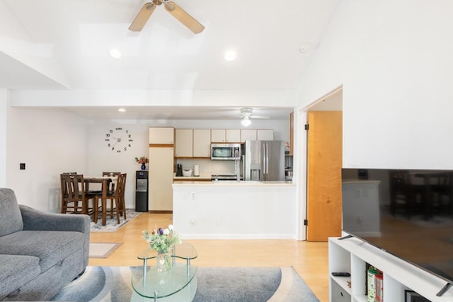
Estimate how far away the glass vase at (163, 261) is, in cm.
203.5
